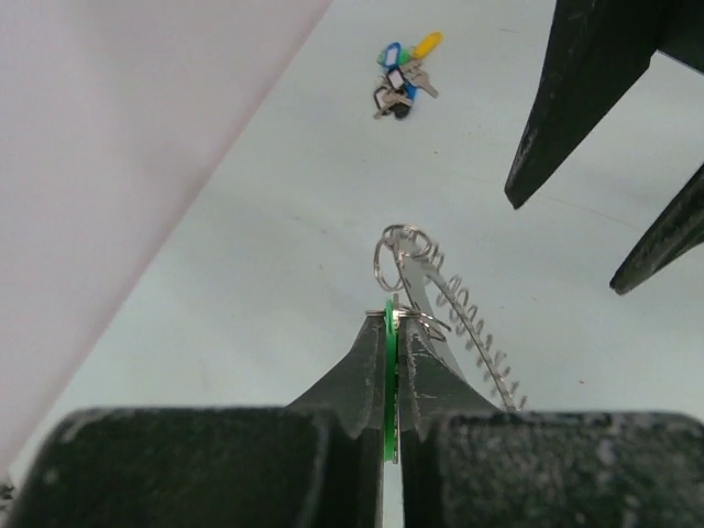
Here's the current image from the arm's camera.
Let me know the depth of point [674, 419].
3.2 cm

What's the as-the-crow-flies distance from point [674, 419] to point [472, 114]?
56.6 cm

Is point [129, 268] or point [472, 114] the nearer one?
point [472, 114]

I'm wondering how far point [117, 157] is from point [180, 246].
14.5 cm

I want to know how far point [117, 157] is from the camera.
64.1 cm

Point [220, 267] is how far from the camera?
66.1 cm

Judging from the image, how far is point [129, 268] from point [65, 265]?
8.3 cm

